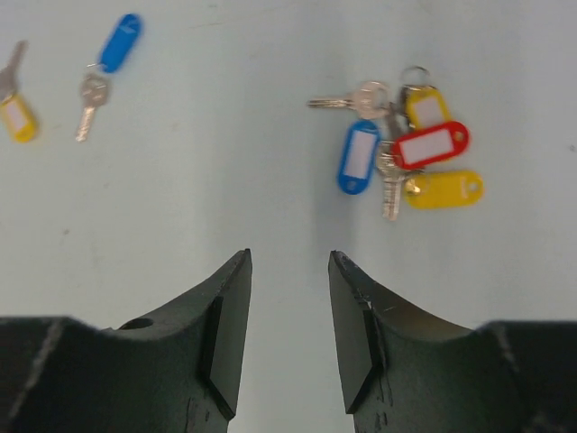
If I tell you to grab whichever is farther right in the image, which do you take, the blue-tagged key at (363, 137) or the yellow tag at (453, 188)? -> The yellow tag.
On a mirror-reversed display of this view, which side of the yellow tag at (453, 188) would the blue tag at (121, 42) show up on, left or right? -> Right.
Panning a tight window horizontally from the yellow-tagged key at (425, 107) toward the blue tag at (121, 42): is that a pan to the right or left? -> Left.
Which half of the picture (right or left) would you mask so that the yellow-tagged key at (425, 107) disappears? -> Right.
